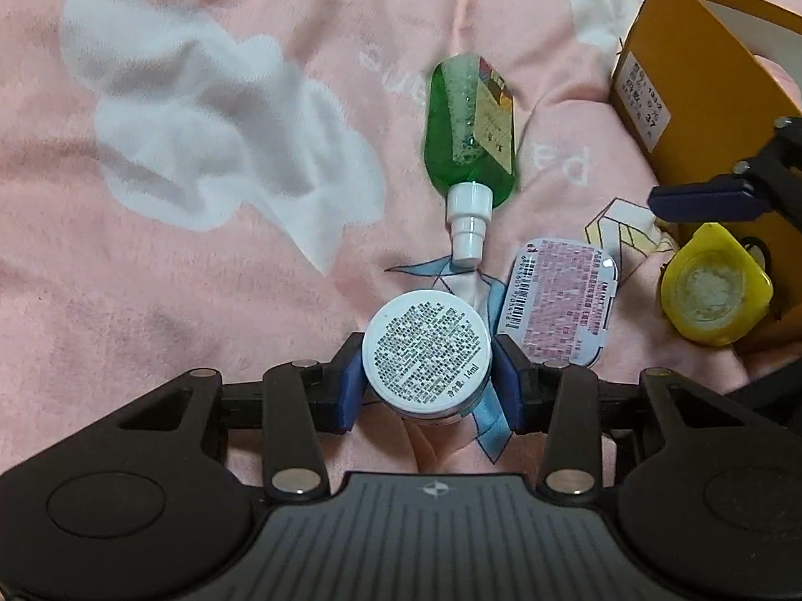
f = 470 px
Which has the larger distance to the camera, the green spray bottle at pixel (474, 122) or the small white round jar at pixel (426, 357)?
=> The green spray bottle.
How broad is the small white round jar at pixel (426, 357) (m)? Round it.
=> 0.04 m.
What is the depth value of the orange box at pixel (715, 109) (m)? Round it.
=> 0.21 m.
Check which of the flat mint tin at pixel (557, 302) and the pink bedspread at pixel (181, 286) is farther from the camera.
=> The flat mint tin.
